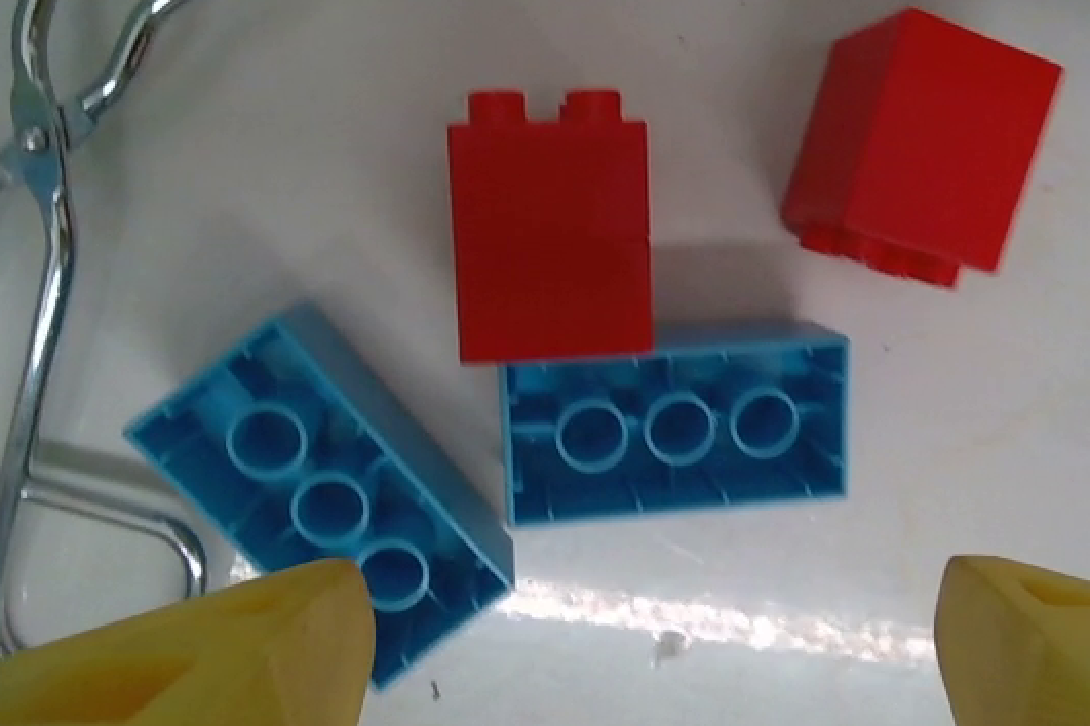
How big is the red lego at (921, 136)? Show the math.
Real span ≈ 4.3 cm
Edges: (878, 269), (958, 28)
Span in pixels = √((958 − 878)² + (269 − 28)²) = 254 px
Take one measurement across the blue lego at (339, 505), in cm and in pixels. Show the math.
Real span ≈ 6.2 cm
Edges: (216, 365), (451, 631)
Span in pixels = √((451 − 216)² + (631 − 365)²) = 355 px
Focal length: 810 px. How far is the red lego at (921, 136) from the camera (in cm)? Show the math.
Distance from the camera = focal length × real span ÷ span in pixels = 810 × 4.3 ÷ 254 = 13.7 cm
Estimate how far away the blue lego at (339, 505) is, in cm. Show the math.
Distance from the camera = focal length × real span ÷ span in pixels = 810 × 6.2 ÷ 355 = 14.1 cm
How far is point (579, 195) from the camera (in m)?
0.129
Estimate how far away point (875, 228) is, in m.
0.138
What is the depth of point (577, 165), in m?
0.128
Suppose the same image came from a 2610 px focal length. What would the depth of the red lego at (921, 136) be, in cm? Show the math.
Distance from the camera = focal length × real span ÷ span in pixels = 2610 × 4.3 ÷ 254 = 44.2 cm
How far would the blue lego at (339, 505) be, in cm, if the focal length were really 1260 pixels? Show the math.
Distance from the camera = focal length × real span ÷ span in pixels = 1260 × 6.2 ÷ 355 = 22.0 cm
